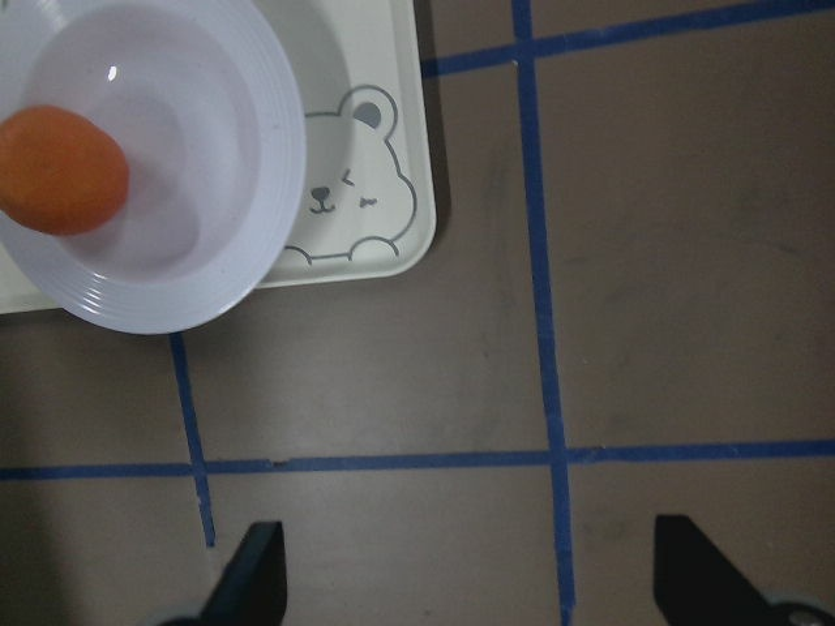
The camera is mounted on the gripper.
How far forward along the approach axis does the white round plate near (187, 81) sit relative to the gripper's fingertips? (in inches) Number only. 9.1
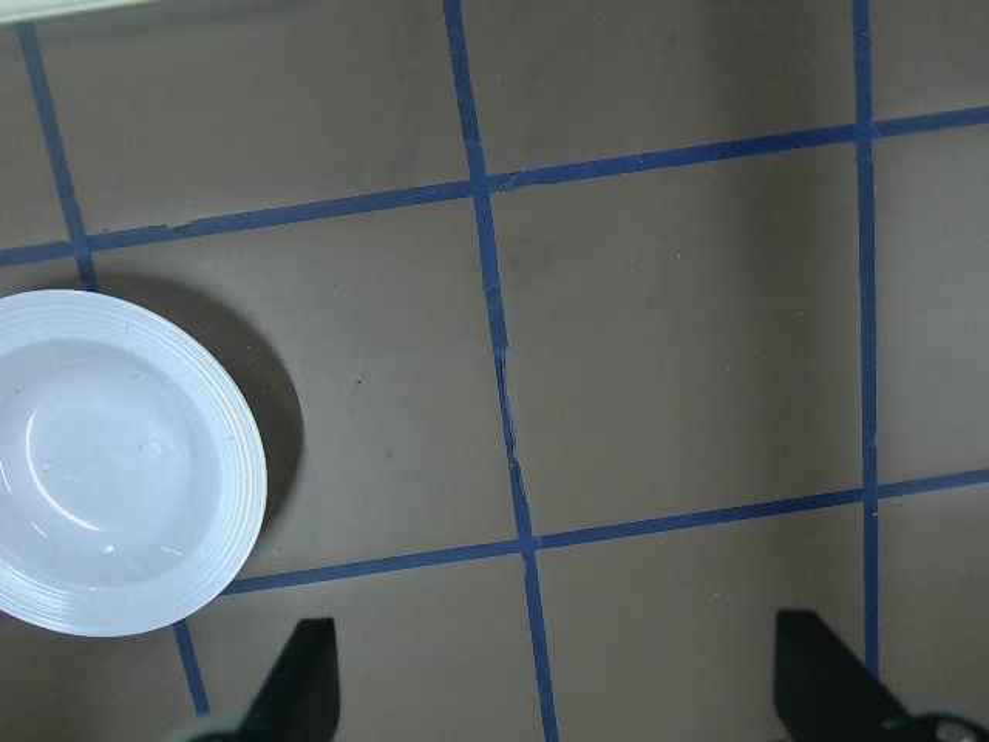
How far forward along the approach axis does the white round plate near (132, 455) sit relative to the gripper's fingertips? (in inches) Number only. 11.8
